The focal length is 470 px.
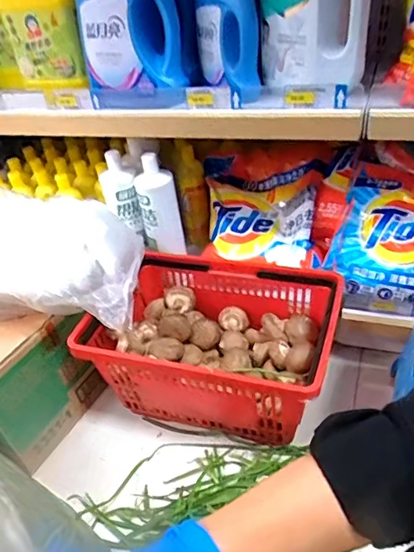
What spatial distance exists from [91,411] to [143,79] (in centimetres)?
61.0

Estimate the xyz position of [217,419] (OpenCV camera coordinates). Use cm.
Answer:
(2.0, 25.8, 81.8)

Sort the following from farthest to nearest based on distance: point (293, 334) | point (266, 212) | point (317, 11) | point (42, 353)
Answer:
1. point (266, 212)
2. point (293, 334)
3. point (42, 353)
4. point (317, 11)

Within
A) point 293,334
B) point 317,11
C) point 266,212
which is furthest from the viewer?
point 266,212

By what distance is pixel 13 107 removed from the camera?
94.9cm

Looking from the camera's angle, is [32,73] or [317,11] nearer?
[317,11]

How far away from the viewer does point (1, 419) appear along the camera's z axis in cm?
75.2

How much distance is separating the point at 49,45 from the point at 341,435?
2.730 ft

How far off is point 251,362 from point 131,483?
305mm

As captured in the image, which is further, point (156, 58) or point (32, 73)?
point (32, 73)

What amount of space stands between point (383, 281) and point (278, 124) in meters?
0.330

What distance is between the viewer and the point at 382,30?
1.007 metres

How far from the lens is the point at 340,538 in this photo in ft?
0.925

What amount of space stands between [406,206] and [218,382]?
47.7 cm

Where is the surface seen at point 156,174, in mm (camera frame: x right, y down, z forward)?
(-93, -181, 900)

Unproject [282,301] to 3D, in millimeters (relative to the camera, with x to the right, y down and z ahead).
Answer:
(148, 52, 929)

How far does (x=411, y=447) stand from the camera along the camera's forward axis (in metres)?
0.299

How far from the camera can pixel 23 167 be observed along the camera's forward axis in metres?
1.088

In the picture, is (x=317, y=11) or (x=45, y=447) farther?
(x=45, y=447)

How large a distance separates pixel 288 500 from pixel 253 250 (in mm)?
679

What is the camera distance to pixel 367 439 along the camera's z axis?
12.45 inches

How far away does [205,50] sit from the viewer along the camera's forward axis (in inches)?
33.22

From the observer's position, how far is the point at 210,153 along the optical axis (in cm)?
106.6
